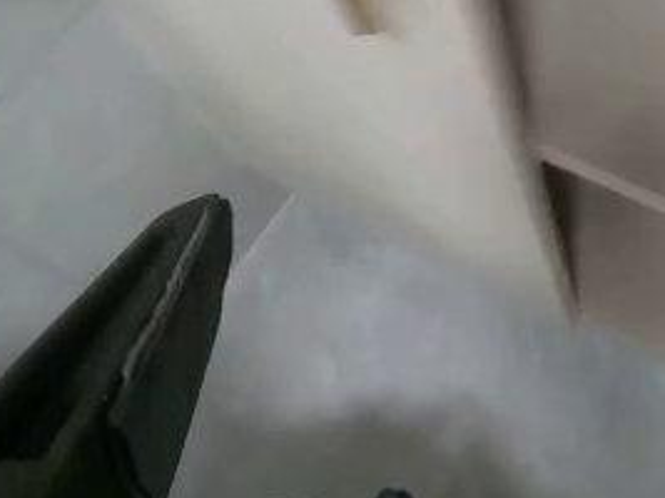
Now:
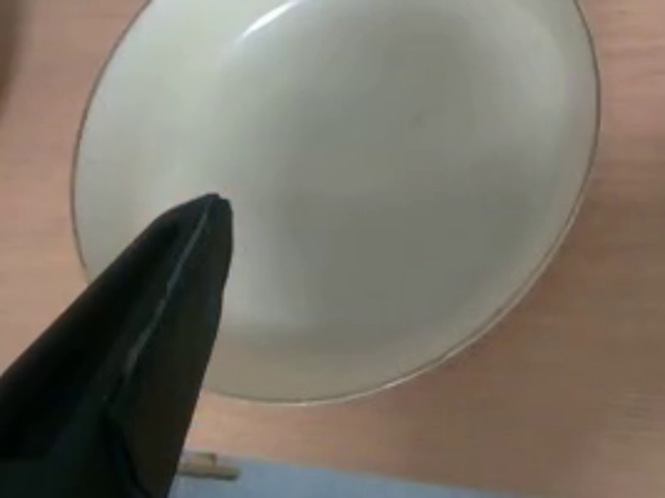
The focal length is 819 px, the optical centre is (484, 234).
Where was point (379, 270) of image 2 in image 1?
out of view
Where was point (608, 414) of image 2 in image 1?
out of view
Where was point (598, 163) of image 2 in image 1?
out of view
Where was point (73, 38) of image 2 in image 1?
out of view
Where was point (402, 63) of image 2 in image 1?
out of view
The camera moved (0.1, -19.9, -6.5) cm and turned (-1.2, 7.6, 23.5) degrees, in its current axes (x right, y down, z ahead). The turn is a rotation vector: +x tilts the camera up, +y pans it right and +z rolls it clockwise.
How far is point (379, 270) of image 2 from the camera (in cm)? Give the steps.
In image 1: out of view, so can't triangulate
Estimated depth ≈ 21.6 cm
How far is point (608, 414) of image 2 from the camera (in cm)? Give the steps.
In image 1: out of view, so can't triangulate
Estimated depth ≈ 19.1 cm
